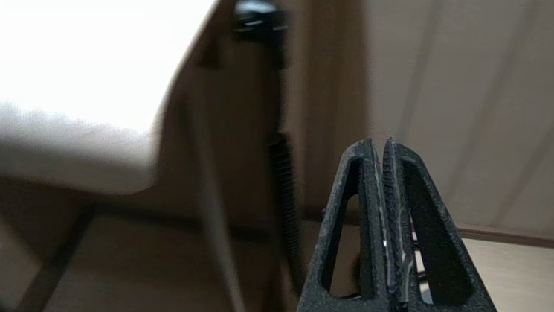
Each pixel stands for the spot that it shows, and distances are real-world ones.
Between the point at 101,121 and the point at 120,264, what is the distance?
0.923 m

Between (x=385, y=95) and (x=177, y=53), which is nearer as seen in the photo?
(x=177, y=53)

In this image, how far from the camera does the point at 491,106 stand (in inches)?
24.30

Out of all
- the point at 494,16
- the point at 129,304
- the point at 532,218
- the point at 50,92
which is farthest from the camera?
the point at 129,304

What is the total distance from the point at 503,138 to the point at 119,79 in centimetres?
55.6

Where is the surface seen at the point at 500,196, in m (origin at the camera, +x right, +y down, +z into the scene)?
(0.372, 0.067, 0.759)

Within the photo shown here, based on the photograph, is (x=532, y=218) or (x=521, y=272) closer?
(x=532, y=218)

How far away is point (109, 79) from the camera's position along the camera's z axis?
0.946ft

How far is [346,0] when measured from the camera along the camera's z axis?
0.542 metres

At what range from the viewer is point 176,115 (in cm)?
30.3

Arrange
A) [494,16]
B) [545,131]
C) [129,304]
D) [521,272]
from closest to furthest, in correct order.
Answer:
1. [494,16]
2. [545,131]
3. [521,272]
4. [129,304]

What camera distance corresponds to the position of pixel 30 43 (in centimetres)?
30.7

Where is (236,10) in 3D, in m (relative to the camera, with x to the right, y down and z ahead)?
(-0.029, -0.109, 0.371)

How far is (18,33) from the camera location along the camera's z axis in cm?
31.2

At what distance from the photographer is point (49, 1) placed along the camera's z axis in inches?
13.09

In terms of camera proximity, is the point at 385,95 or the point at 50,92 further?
the point at 385,95

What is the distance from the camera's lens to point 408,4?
1.752 ft

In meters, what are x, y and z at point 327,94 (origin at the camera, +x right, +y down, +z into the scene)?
(0.071, -0.085, 0.661)

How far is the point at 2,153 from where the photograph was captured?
29.5 cm

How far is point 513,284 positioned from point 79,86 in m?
0.953

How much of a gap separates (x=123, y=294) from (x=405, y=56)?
31.82 inches

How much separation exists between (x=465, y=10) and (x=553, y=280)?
709mm

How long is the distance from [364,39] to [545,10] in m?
0.206
